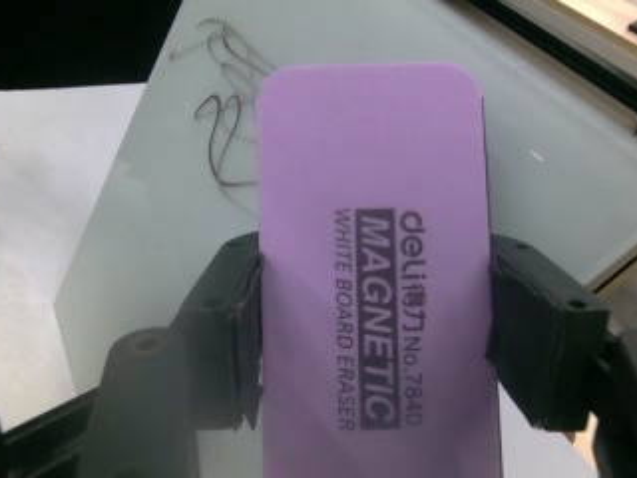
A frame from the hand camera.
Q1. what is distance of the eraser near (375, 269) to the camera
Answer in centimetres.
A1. 8

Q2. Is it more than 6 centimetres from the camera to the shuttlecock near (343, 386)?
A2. Not found

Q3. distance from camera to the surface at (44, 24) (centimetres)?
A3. 107

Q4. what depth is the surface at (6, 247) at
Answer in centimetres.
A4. 35

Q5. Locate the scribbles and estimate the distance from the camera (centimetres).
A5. (223, 110), 19 centimetres

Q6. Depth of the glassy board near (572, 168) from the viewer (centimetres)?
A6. 10

